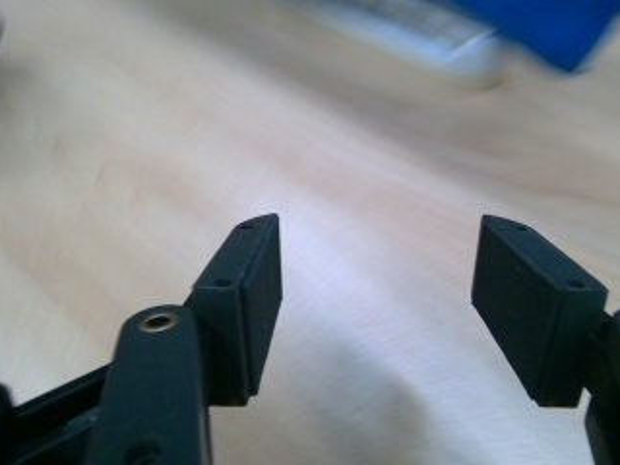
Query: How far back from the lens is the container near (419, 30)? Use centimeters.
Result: 24.4
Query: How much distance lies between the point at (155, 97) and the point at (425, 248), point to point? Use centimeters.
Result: 15.3
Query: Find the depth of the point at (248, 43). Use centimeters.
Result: 25.3
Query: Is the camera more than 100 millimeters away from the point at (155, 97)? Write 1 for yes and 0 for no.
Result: 1
